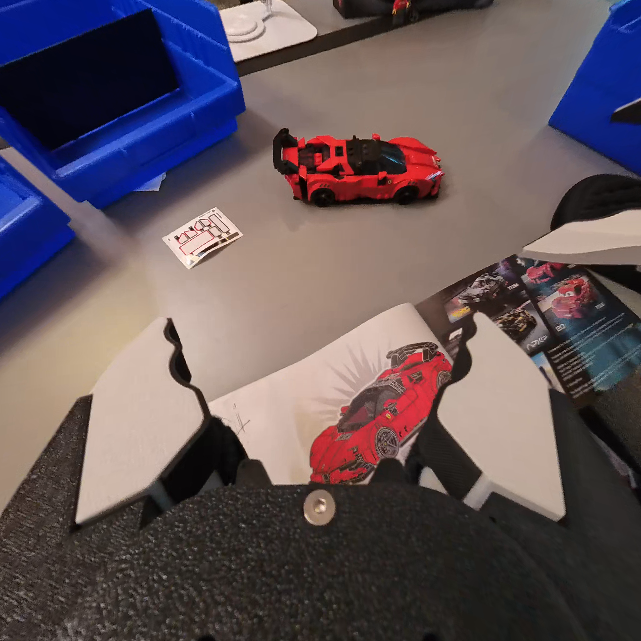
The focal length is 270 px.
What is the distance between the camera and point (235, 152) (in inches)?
12.94

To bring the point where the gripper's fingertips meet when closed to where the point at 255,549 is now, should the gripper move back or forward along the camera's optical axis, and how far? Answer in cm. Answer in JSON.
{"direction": "back", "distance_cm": 10.0}

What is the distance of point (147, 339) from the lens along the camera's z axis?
0.330ft

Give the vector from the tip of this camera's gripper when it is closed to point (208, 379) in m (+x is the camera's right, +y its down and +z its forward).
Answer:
(-0.091, 0.057, 0.075)

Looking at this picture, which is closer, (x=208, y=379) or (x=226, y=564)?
(x=226, y=564)

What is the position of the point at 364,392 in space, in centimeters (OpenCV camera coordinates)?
(3.3, 5.3, 19.9)

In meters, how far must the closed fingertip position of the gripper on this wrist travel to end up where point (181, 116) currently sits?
0.265

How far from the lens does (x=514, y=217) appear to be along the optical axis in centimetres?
28.3

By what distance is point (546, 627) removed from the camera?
1.46 inches

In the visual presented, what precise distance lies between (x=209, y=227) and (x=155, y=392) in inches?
9.60

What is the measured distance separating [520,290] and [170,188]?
14.64 inches

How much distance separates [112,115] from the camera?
34.0 cm

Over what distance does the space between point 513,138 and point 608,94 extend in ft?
0.272

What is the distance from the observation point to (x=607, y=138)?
30.6 cm

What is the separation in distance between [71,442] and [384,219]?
0.288m

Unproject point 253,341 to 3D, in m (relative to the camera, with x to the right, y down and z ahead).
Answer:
(-0.058, 0.018, 0.233)

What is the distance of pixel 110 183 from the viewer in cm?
26.1

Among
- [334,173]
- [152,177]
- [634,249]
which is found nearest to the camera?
[634,249]

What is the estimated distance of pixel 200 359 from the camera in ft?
0.744

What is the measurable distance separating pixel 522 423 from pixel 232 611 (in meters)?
0.072

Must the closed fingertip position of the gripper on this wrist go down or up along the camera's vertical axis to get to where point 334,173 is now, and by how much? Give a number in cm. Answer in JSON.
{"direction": "up", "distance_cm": 14.1}

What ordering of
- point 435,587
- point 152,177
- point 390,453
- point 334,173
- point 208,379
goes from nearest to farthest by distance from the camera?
point 435,587 → point 390,453 → point 208,379 → point 334,173 → point 152,177

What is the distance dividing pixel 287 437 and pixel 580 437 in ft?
0.548

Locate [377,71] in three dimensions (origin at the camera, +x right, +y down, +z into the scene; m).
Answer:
(0.084, -0.367, 0.396)

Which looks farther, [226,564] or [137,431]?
[137,431]

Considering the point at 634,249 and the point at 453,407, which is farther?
the point at 634,249

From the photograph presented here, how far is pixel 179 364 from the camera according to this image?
0.308 ft
